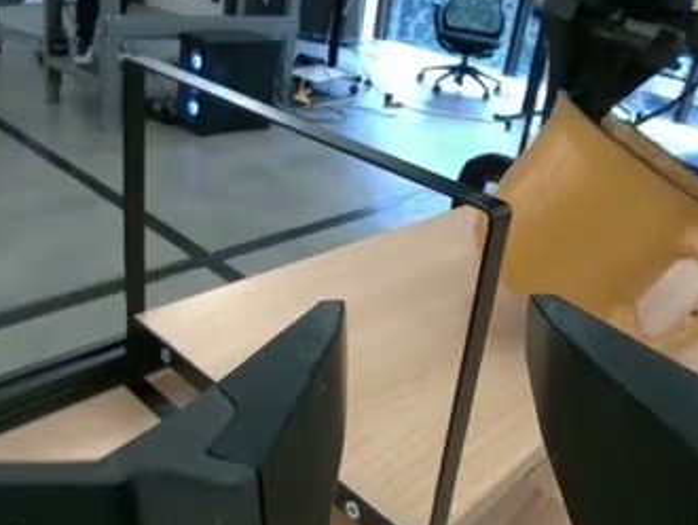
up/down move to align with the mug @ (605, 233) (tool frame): Down: 81 millimetres.
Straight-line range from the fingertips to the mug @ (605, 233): 276 millimetres.
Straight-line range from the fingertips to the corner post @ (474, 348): 114 millimetres.
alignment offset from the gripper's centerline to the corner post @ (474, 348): Right: 23 millimetres, down: 61 millimetres.
